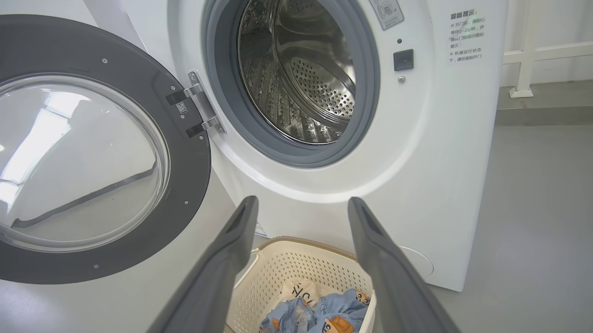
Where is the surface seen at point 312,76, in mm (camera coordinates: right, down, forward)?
(54, -334, 709)

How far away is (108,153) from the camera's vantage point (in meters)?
0.41

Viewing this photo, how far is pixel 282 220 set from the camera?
0.60 meters

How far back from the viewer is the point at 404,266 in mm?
69

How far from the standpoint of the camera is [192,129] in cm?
48.3

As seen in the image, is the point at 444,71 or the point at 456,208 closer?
the point at 444,71

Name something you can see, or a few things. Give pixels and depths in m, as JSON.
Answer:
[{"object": "basket", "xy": [296, 268], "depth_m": 0.584}, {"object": "steel drum", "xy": [301, 69], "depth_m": 0.714}, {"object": "white rail", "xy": [523, 60], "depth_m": 0.814}]

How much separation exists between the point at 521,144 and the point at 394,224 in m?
0.73

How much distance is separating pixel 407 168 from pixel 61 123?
55.1 centimetres

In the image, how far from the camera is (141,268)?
808 millimetres

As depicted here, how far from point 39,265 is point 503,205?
3.368 feet

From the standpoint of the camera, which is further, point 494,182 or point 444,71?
point 494,182

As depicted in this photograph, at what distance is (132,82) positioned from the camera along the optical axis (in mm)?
396

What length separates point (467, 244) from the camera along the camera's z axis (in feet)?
1.18

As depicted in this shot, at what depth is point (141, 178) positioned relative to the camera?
0.45 metres

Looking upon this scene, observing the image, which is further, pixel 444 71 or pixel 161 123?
pixel 161 123

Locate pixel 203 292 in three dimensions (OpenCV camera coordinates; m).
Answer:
(-0.025, 0.030, 0.062)

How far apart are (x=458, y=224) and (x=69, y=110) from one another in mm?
644
